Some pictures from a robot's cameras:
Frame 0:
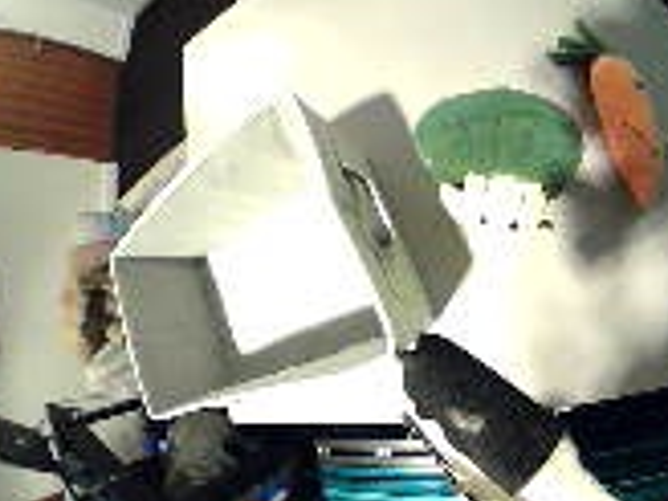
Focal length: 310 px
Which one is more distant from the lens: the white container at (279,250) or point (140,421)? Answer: Point (140,421) is further away.
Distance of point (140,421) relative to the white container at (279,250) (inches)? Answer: It comes to 100.6in.
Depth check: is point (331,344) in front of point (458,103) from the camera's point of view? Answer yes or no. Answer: No.
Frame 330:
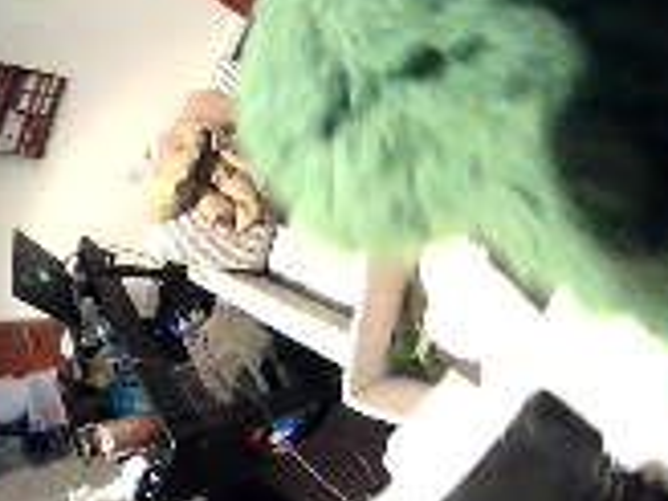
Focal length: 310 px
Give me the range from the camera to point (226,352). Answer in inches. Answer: 45.7in, roughly.
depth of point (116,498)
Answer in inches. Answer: 21.6in or so.
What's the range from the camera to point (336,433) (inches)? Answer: 46.2in or so.
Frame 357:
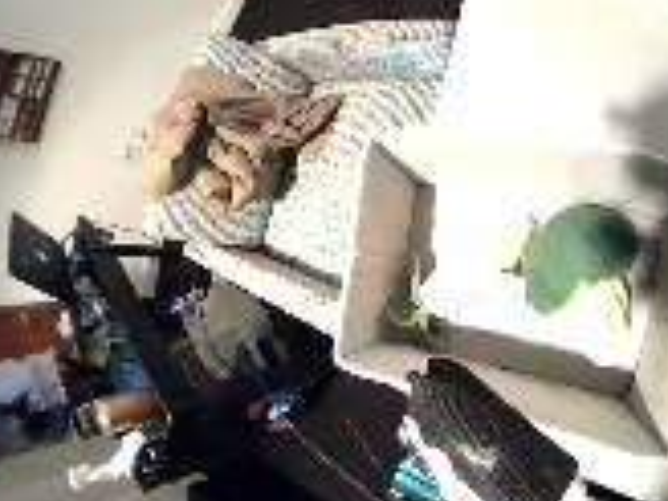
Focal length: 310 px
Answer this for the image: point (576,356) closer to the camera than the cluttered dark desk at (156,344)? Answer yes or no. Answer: Yes.
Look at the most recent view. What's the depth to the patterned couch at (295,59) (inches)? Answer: That's 36.0in.
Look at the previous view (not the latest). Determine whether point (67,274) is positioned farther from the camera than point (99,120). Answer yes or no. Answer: No.
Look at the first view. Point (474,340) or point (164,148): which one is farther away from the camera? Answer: It's point (164,148).
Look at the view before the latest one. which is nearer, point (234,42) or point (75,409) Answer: The nearer one is point (75,409).
